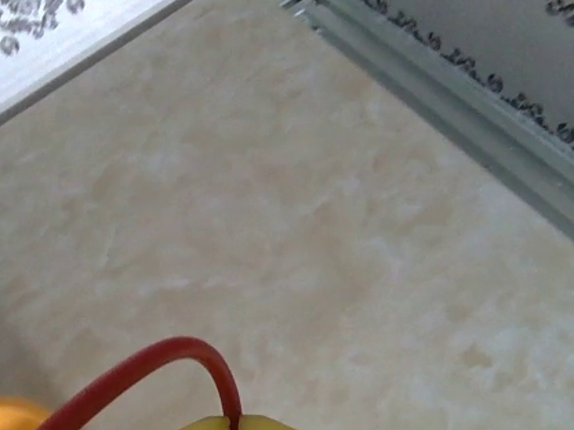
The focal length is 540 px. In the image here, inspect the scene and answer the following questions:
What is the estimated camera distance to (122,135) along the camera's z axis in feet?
1.265

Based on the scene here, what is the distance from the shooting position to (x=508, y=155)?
0.351 metres

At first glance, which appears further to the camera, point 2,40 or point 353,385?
point 2,40

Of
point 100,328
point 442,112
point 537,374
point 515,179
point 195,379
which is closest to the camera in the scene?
point 537,374

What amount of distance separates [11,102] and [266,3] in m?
0.220

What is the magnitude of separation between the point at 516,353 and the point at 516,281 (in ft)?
0.124

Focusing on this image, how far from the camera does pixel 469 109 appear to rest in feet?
1.250

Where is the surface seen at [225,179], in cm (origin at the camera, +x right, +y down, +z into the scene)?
(-4.0, -2.2, 35.0)

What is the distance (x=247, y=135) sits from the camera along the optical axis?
36.6 cm

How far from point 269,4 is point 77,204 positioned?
0.214 metres

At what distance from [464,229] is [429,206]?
2.3cm

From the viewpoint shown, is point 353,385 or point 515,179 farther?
point 515,179

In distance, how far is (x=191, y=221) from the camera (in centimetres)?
33.8

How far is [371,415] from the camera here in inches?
10.37

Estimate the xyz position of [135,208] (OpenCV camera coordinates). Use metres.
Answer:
(-0.099, -0.004, 0.350)

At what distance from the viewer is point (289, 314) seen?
29.6cm

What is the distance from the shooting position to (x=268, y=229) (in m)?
0.326

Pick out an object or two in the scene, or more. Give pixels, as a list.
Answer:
- thin red wire (148, 364)
